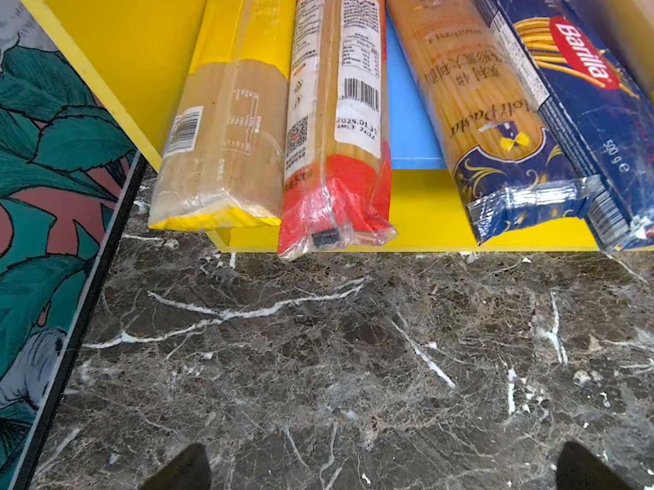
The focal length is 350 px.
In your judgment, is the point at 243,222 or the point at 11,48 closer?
the point at 243,222

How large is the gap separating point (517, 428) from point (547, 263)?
0.168m

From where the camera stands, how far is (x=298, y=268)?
0.400 m

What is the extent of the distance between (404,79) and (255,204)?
174 mm

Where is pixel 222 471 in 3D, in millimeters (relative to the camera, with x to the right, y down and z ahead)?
(-88, 184, 318)

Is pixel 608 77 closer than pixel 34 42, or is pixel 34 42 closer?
pixel 608 77

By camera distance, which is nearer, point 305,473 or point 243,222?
point 243,222

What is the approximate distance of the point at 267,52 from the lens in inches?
11.57

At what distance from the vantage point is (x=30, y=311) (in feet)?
1.341

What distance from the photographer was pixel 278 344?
36.4 cm

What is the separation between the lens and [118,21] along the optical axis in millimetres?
254

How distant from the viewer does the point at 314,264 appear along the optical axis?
0.399m

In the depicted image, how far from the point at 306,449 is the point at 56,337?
0.310 meters

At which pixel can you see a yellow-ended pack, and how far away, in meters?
(223, 118), 0.257 meters

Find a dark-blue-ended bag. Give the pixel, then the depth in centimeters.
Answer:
[486,118], 22.9 centimeters

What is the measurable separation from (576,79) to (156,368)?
42.7 centimetres

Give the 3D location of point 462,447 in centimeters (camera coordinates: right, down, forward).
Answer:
(12.1, 16.9, 29.4)

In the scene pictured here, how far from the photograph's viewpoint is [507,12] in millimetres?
281

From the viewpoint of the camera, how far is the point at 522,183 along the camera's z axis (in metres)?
0.203

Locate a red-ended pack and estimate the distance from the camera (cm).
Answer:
(336, 118), 23.9 cm
